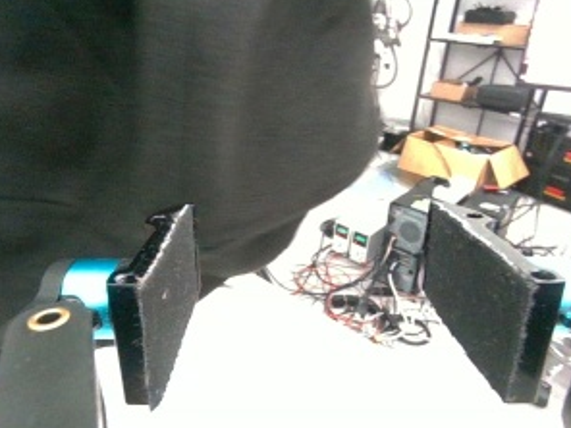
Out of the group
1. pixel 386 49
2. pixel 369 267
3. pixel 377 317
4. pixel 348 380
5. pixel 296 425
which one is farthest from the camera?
pixel 386 49

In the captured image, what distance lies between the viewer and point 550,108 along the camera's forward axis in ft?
9.013

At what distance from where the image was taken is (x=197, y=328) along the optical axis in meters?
0.520

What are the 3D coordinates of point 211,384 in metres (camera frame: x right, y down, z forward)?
(-0.080, 0.184, 0.444)

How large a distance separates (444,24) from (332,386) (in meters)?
3.184

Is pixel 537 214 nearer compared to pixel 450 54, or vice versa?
pixel 537 214

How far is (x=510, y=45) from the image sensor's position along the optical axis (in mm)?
2649

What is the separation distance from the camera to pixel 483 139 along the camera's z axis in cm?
280.2

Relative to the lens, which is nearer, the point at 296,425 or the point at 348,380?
the point at 296,425

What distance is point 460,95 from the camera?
2945 mm

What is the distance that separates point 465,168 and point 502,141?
1.788 feet

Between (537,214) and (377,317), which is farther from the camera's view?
(537,214)

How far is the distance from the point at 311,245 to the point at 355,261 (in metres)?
0.261

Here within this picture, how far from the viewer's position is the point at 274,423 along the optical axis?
0.408 metres

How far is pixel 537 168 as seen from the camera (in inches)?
100.04

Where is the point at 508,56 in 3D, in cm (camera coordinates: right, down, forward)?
(150.6, -106.5, 290.2)

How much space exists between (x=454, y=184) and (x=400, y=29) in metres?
2.014

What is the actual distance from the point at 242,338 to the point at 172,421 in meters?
0.134

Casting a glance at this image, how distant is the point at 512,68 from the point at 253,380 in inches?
123.24

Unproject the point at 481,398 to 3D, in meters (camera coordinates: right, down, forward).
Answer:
(0.214, 0.202, 0.462)

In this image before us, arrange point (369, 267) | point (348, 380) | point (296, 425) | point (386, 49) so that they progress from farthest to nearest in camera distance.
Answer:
point (386, 49) > point (369, 267) > point (348, 380) > point (296, 425)

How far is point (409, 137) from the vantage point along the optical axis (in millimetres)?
2697

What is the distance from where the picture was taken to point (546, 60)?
54.69 inches
